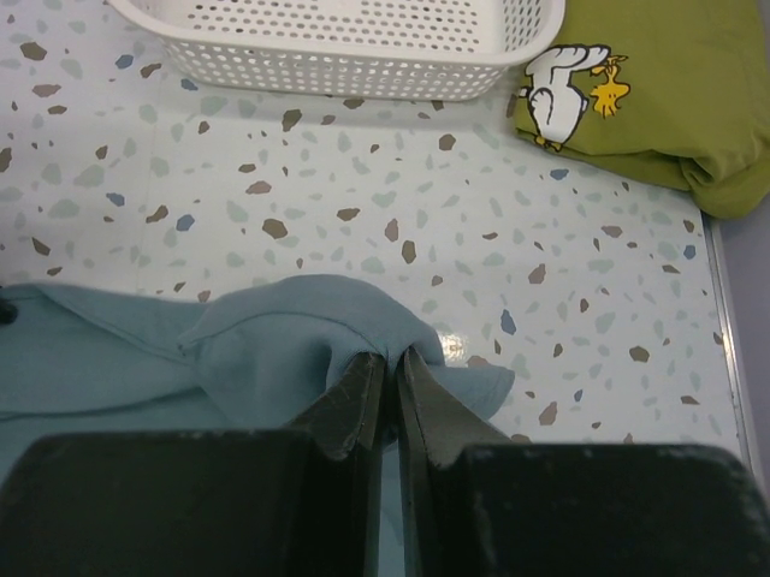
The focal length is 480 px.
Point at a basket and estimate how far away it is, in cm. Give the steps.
Location: (375, 48)
Endpoints: (167, 50), (543, 50)
Span in the image = 543 - 167 = 376 px
Actual span ~ 28.6 cm
Distance from the camera = focal length * actual span / span in the image = 480 * 28.6 / 376 = 36.5 cm
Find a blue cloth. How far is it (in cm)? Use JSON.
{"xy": [94, 360], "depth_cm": 33.0}
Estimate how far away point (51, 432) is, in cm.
31.8
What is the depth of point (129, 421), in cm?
32.6
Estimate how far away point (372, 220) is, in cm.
40.3
